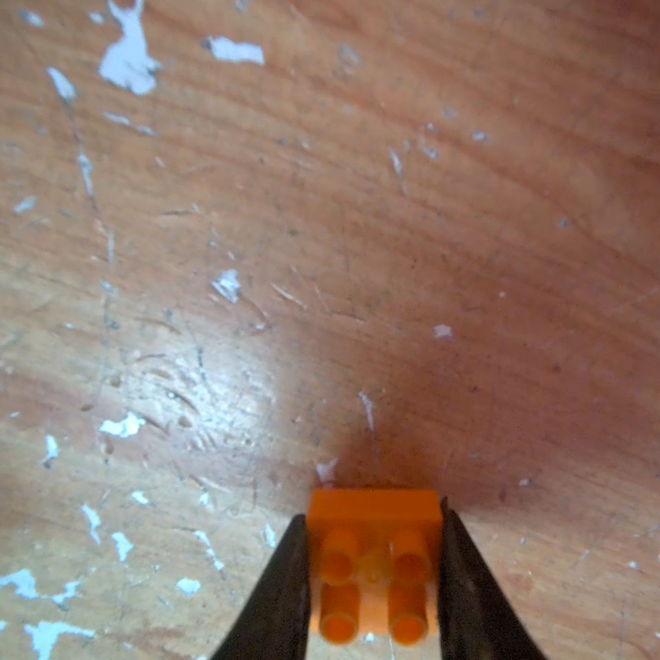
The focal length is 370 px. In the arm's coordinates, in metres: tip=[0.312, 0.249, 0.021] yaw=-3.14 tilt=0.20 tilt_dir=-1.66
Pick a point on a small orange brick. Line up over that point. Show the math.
Small orange brick: at (375, 566)
Spot straight below the gripper: (376, 532)
Error right in the picture ≈ -0.001 m
Error up in the picture ≈ 0.001 m
Picture right, in the arm's axes = (cos(yaw), sin(yaw)) = (cos(-3.14), sin(-3.14)) = (-1.000, -0.002)
Picture up, in the arm's axes = (-sin(yaw), cos(yaw)) = (0.002, -1.000)
Move = error right × picture right + error up × picture up = -0.001 × (-1.000, -0.002) + 0.001 × (0.002, -1.000) = (0.001, -0.001) m
Target = tip + move = (0.312, 0.249) + (0.001, -0.001) = (0.313, 0.248) m
Length of the move = √(0.001² + (-0.001)²) = 0.001 m
Lined up before moving (within 0.02 m)? 0.001 < 0.02, so yes
